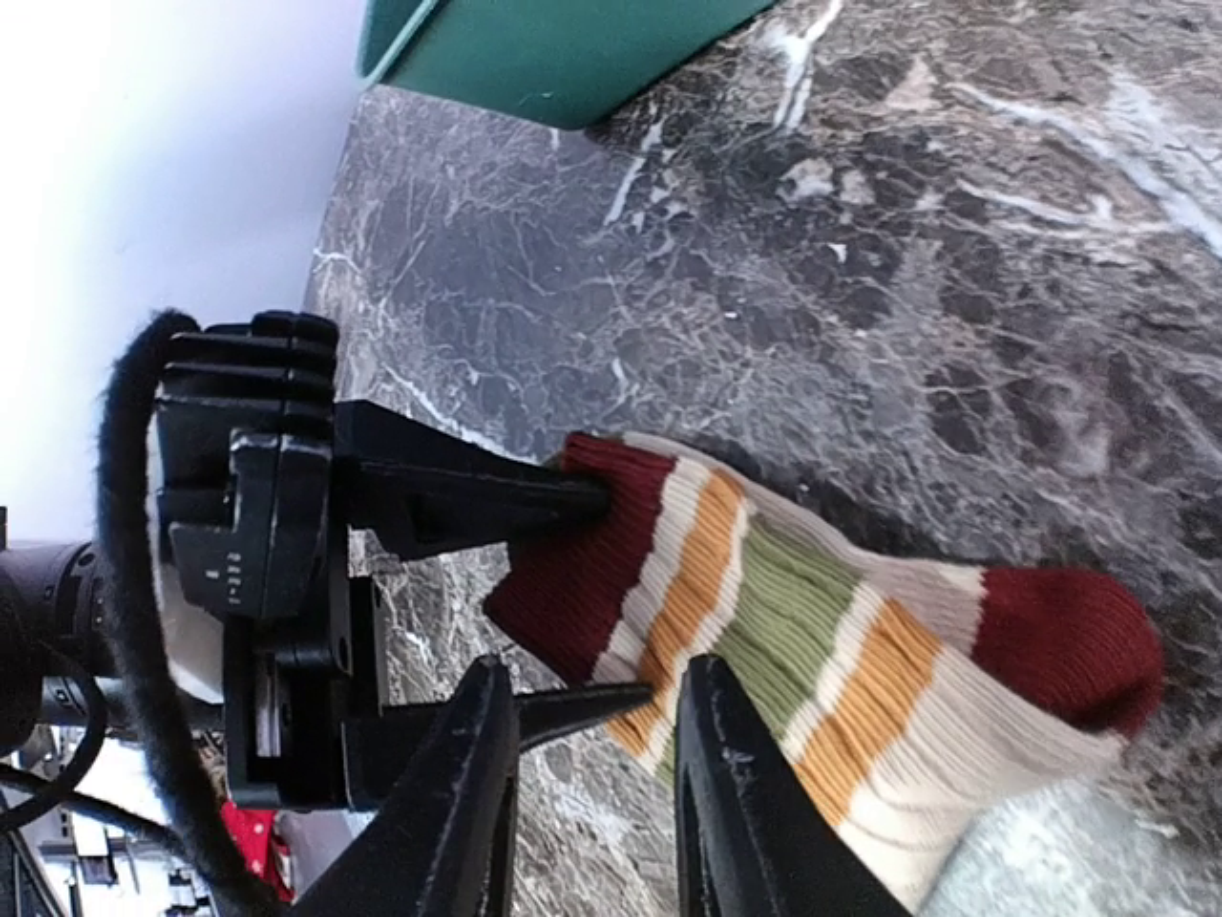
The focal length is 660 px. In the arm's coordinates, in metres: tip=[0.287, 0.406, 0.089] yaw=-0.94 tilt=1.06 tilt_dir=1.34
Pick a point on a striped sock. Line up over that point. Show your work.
Striped sock: at (927, 692)
Going straight down, the gripper lands at: (840, 634)
Offset right in the image ≈ 0.021 m
Offset up in the image ≈ -0.009 m
Image right, in the arm's axes = (cos(yaw), sin(yaw)) = (cos(-0.94), sin(-0.94)) = (0.590, -0.808)
Image up, in the arm's axes = (-sin(yaw), cos(yaw)) = (0.808, 0.590)
Move = offset right · image right + offset up · image up = 0.021 · (0.590, -0.808) + (-0.009) · (0.808, 0.590) = (0.005, -0.022) m
Target = tip + move = (0.287, 0.406) + (0.005, -0.022) = (0.292, 0.384) m
Distance to move = √(0.005² + (-0.022)²) = 0.023 m
Lined up before the move (within 0.02 m)? 0.023 ≥ 0.02, so no
